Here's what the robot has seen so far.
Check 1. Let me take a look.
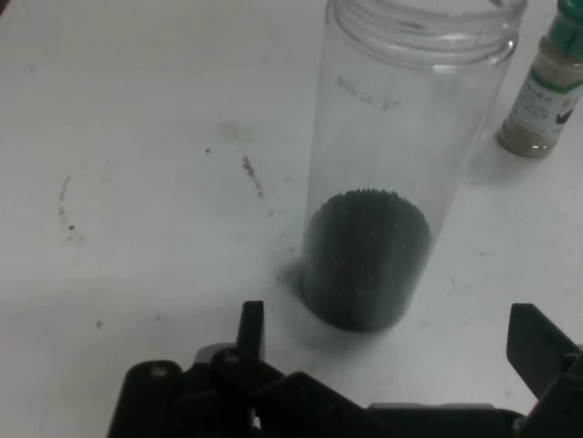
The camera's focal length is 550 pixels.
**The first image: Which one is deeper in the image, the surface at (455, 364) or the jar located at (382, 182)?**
the surface at (455, 364)

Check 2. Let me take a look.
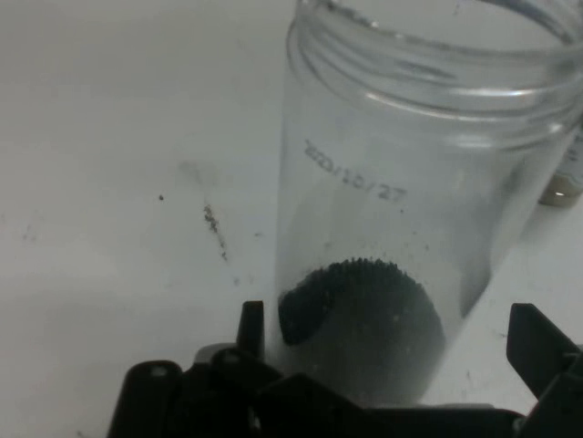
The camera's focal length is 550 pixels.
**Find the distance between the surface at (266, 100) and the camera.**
about 37.5 cm

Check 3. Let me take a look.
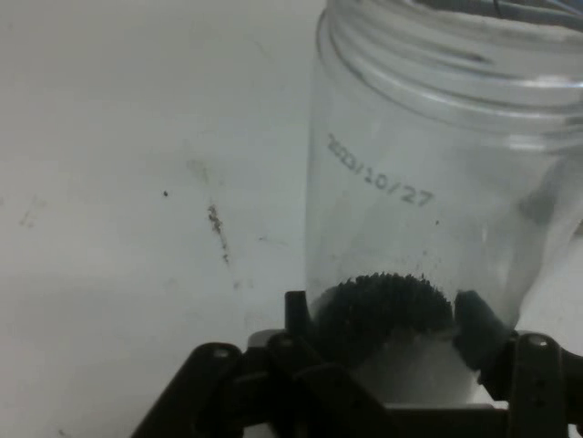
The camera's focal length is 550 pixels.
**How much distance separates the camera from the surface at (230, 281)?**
about 26.4 cm

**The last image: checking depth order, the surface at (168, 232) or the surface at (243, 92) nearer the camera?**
the surface at (168, 232)

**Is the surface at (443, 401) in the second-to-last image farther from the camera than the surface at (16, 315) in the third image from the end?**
no

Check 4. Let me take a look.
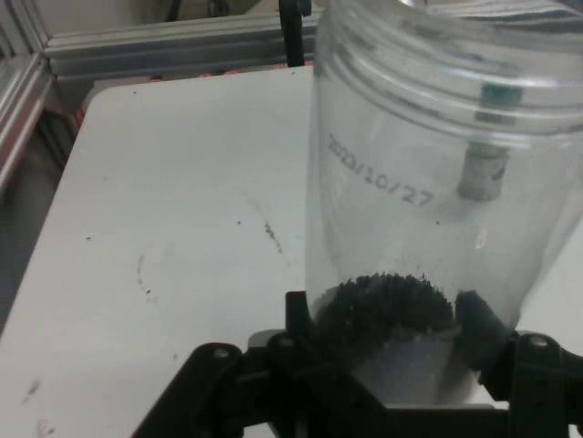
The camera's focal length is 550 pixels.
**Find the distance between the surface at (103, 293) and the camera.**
about 46.0 cm

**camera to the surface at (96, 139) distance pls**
about 61.7 cm

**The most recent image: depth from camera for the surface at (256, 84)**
about 66.5 cm

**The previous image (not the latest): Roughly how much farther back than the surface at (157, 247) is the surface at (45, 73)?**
about 8.7 cm

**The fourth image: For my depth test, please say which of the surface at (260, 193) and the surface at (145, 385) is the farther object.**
the surface at (260, 193)

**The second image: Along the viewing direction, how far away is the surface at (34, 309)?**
about 25.5 cm

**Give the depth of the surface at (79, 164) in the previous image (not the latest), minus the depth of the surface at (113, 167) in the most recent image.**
-27.2 cm

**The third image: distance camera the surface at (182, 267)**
about 26.7 cm

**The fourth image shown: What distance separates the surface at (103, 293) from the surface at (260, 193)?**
about 16.7 cm

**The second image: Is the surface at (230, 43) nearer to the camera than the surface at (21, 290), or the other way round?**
the surface at (21, 290)

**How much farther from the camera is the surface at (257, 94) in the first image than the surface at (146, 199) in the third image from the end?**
11.5 cm

